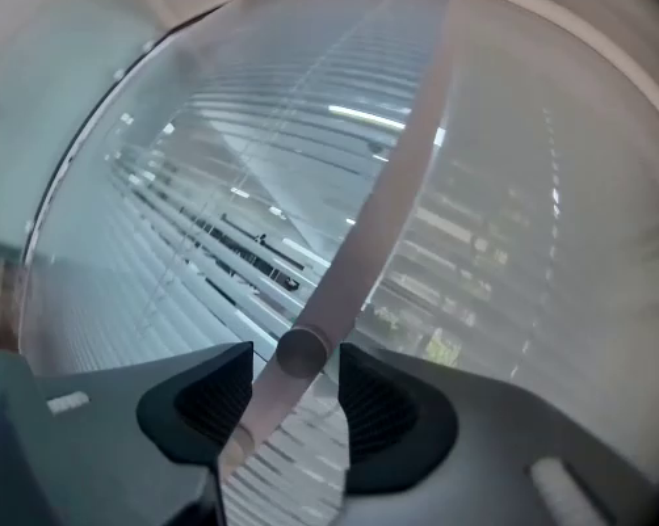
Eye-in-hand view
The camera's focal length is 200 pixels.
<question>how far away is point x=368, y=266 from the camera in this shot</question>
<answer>It's 117 mm away.</answer>
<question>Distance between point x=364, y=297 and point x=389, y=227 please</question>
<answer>Straight line: 44 mm.</answer>
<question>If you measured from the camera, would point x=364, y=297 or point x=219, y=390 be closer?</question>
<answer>It looks like point x=219, y=390 is nearer.</answer>
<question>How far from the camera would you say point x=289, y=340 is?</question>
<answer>Approximately 104 mm.</answer>
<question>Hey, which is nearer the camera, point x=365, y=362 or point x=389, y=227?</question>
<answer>Point x=365, y=362.</answer>
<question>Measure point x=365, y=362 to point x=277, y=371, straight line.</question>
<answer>That's roughly 60 mm.</answer>
